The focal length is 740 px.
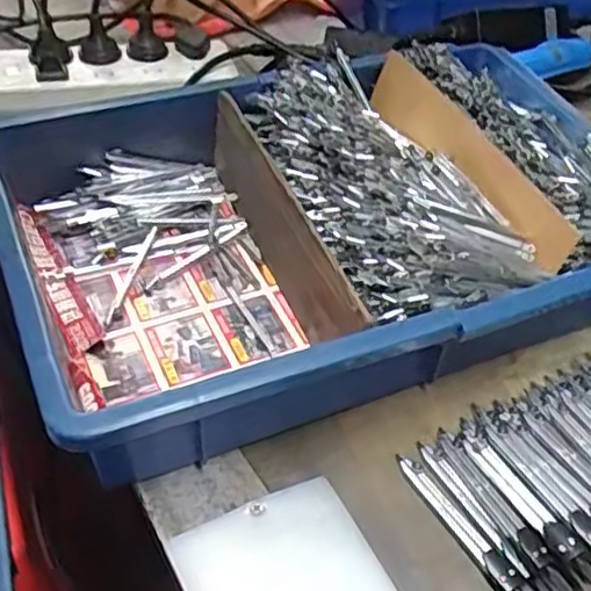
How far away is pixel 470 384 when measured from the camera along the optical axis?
46.6 cm

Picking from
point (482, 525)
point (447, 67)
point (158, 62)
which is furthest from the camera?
point (158, 62)

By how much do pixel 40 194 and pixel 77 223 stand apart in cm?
3.5

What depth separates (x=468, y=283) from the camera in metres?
0.434

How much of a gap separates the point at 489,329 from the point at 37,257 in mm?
307

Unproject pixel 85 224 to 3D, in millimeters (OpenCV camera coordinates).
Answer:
(-146, -49, 536)

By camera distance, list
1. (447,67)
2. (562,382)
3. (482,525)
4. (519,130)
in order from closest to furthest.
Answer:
(482,525), (562,382), (519,130), (447,67)

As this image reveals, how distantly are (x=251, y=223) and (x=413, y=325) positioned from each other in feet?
0.652

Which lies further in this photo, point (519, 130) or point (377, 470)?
point (519, 130)

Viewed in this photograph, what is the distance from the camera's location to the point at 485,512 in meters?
0.394

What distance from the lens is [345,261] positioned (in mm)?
475

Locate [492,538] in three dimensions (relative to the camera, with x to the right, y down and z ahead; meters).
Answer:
(0.106, 0.131, 0.385)

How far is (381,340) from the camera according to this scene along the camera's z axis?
39.0 centimetres

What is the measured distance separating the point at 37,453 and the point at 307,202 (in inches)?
14.86

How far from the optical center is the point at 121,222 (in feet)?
1.751

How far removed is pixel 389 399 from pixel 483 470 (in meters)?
0.076

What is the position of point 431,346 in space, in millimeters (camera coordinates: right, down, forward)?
(76, 29, 407)

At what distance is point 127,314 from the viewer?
493 mm

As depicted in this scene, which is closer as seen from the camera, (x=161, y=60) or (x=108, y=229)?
(x=108, y=229)

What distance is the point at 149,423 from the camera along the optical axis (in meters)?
0.355

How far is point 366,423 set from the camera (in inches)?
17.42

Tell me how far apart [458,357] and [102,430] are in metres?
0.212

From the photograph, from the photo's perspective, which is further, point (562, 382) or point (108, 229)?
point (108, 229)
